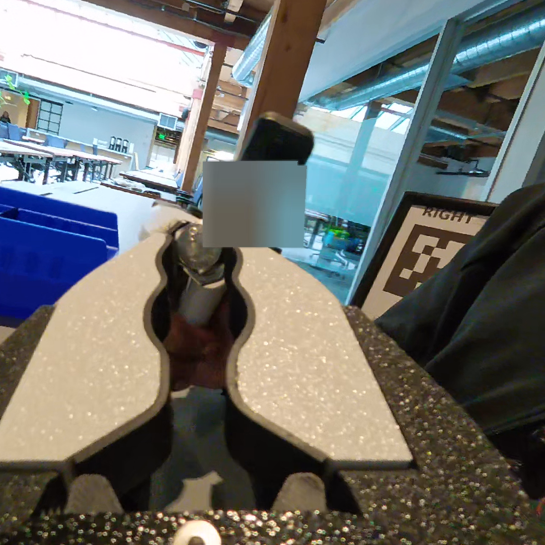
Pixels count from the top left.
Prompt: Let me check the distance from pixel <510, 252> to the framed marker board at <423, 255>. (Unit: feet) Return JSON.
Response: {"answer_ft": 1.4}

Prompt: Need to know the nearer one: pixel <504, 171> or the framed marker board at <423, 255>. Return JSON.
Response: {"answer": "framed marker board at <423, 255>"}

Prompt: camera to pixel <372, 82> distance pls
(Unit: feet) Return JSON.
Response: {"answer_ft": 15.0}

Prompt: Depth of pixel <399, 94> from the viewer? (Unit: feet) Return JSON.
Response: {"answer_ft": 15.8}

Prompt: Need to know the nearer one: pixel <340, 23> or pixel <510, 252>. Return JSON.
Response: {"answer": "pixel <510, 252>"}

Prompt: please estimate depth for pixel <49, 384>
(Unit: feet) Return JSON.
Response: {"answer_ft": 0.2}

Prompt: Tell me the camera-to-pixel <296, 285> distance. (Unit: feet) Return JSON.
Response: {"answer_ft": 0.3}

